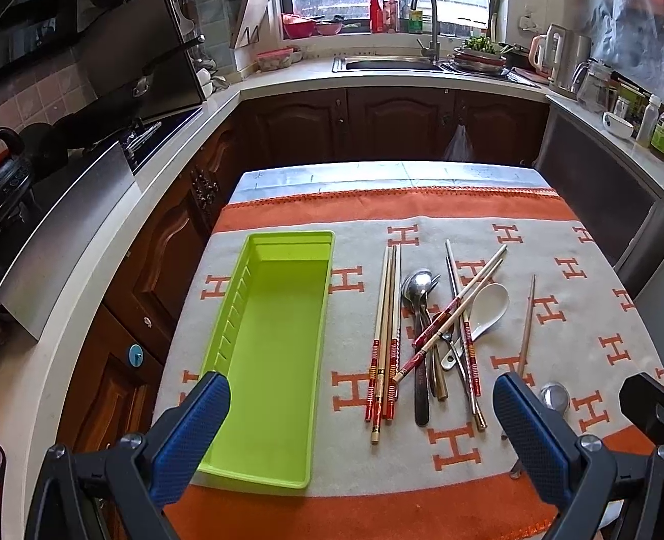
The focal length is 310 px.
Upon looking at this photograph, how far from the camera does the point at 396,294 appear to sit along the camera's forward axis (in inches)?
14.51

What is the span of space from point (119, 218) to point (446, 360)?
0.503 m

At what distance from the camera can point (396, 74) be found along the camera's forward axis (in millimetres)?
844

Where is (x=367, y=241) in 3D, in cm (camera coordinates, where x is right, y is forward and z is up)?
(5.1, 44.8, 4.2)

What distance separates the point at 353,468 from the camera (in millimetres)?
242

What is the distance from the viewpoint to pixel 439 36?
1.087m

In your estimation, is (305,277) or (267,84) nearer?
(305,277)

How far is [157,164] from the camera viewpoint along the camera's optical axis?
0.529 m

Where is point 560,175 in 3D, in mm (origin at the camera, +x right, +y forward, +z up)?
(773, 830, 341)

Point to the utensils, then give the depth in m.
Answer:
(431, 329), 0.316 m

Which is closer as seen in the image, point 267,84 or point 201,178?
point 201,178

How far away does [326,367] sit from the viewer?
319mm

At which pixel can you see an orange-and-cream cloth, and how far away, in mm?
(589, 308), 324 mm

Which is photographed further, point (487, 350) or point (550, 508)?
point (487, 350)

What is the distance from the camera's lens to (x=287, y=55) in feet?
3.468

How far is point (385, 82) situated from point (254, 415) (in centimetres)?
97.3

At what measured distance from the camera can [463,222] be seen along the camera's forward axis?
463 mm

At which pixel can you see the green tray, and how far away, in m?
[268, 349], 0.339 m

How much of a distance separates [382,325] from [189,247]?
49.9 cm

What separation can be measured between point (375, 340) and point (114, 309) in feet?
1.261
